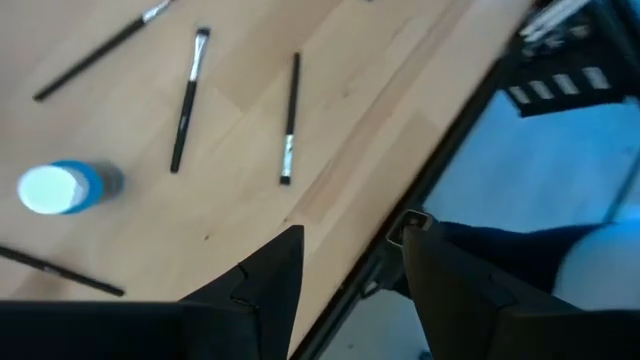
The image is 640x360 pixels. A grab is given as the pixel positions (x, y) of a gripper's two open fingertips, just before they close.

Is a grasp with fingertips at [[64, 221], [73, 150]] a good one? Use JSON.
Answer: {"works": true}

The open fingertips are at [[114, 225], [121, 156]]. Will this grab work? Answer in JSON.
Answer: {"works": false, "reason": "slips"}

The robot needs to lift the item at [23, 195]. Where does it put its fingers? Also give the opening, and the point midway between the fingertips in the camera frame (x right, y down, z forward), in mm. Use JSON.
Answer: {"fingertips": [[64, 141], [84, 227]], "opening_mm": 56, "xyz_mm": [-158, 1, 205]}

